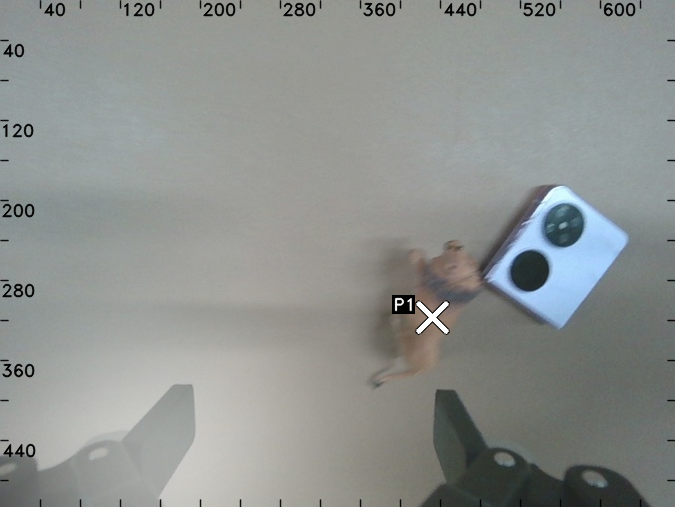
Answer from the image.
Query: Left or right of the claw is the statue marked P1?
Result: right
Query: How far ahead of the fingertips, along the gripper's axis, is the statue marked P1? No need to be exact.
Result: approximately 91 millimeters
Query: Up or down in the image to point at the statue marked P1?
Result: up
